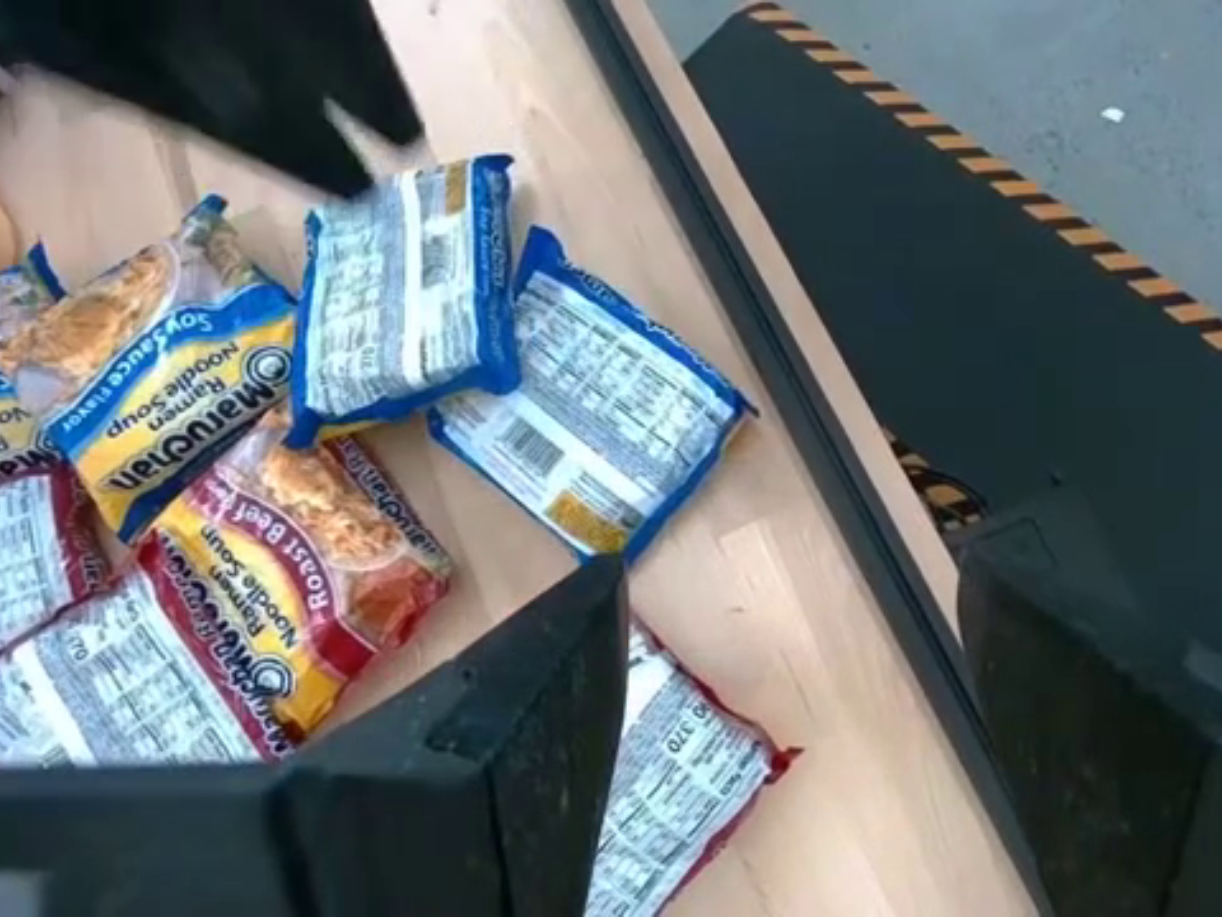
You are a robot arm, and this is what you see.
Q1. With x counting up from the image's left edge, would assigning the blue noodle packet seen at (599,444)'s x to the blue-and-yellow noodle packet seen at (146,368) by mistake give an x that is too small or too large?
A1. too large

Q2. If the photo were rotated 180 degrees, which side of the blue-and-yellow noodle packet seen at (146,368) would the blue noodle packet seen at (599,444) be on, left or right?
A2. left

